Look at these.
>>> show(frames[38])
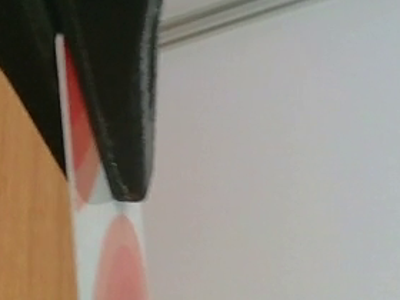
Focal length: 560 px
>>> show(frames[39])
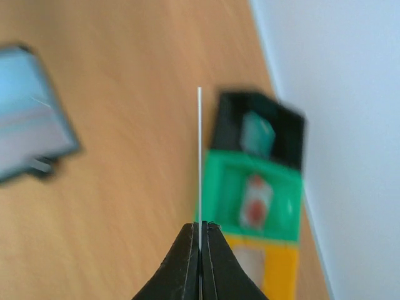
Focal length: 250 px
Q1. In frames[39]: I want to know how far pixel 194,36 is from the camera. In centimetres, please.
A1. 46.1 cm.

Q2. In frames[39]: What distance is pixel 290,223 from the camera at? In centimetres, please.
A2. 43.3 cm.

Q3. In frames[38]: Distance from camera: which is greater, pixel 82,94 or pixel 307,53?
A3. Pixel 307,53.

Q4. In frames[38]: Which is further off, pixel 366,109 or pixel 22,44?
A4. Pixel 366,109.

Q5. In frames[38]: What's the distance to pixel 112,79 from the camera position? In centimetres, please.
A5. 8.3 cm.

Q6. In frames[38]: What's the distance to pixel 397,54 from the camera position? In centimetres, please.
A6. 64.8 cm.

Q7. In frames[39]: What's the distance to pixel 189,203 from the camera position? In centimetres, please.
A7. 40.7 cm.

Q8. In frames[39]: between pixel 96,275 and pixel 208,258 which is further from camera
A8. Pixel 96,275.

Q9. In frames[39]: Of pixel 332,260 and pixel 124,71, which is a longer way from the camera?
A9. Pixel 332,260.

